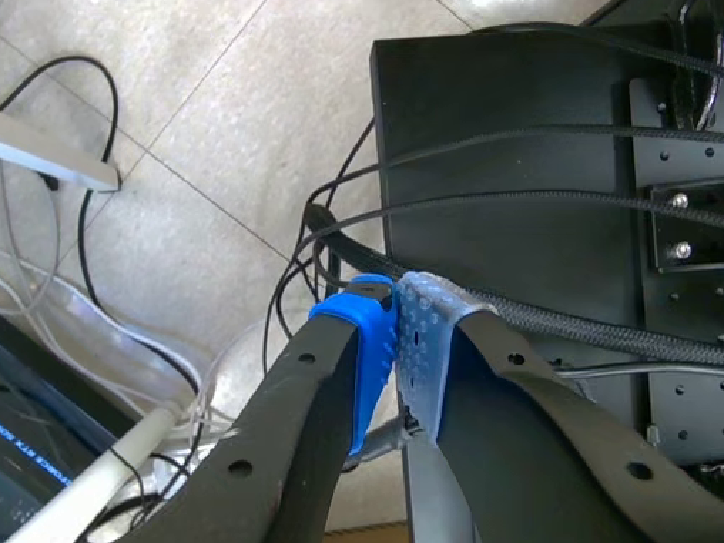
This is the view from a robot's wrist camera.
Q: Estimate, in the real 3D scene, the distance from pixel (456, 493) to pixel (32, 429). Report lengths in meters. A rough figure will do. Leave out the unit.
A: 0.60
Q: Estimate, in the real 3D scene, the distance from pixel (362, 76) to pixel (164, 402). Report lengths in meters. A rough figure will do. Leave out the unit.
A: 0.56
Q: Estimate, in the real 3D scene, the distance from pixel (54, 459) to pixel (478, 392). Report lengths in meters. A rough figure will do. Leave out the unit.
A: 0.76
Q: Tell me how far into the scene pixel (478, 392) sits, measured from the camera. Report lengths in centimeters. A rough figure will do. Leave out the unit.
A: 9
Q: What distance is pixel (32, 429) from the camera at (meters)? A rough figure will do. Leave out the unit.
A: 0.70
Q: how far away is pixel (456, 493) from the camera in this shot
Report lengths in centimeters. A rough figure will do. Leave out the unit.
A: 36
